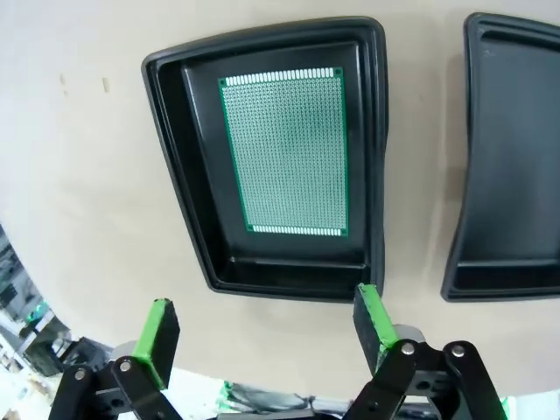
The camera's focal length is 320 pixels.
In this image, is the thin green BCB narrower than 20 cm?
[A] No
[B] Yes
[B] Yes
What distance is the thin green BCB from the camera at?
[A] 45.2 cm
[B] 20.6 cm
[B] 20.6 cm
